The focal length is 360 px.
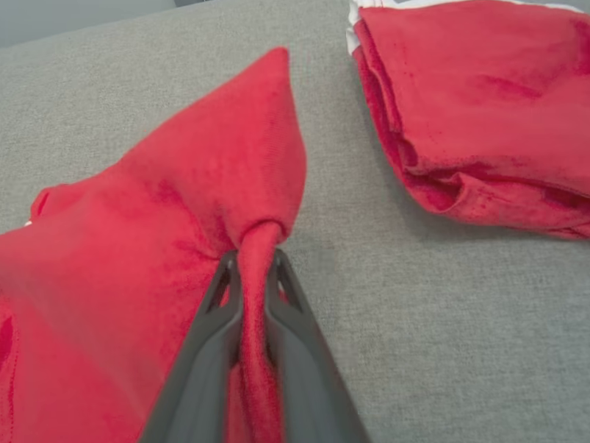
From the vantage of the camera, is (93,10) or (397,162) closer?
(397,162)

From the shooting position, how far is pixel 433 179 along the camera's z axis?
18.6cm

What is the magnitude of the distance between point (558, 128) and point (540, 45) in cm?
6.5

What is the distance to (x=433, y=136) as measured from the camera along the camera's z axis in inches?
6.98

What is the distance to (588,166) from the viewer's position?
0.18m

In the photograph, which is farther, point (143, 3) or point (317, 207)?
point (143, 3)

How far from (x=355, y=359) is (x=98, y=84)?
284mm

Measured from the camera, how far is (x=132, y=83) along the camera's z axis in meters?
0.28

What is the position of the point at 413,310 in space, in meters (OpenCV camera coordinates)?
(0.060, 0.046, 0.194)

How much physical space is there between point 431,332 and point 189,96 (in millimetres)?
223

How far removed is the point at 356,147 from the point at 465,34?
8.6cm

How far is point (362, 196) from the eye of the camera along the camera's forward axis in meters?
0.22

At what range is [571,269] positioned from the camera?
0.666 feet

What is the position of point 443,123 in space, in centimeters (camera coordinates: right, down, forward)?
(7.0, -4.7, 18.5)

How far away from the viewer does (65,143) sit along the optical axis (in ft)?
0.83

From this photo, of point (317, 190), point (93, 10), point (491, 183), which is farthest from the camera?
point (93, 10)

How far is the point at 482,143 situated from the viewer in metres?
0.17

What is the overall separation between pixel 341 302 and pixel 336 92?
0.15m

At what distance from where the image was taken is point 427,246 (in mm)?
208

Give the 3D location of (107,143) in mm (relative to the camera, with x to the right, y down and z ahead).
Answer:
(-137, -58, 251)

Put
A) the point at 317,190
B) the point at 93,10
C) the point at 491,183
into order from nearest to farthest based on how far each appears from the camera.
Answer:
1. the point at 491,183
2. the point at 317,190
3. the point at 93,10

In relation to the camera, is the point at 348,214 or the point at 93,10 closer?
the point at 348,214

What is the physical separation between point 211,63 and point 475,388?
0.895 ft
